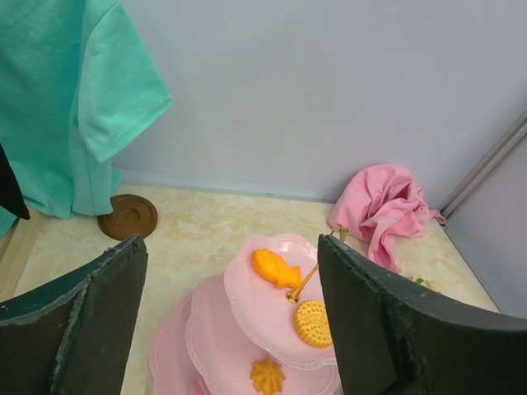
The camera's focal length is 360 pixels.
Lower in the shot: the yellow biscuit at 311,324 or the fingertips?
the yellow biscuit at 311,324
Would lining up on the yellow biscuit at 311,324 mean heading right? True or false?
true
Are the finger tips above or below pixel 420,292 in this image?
above
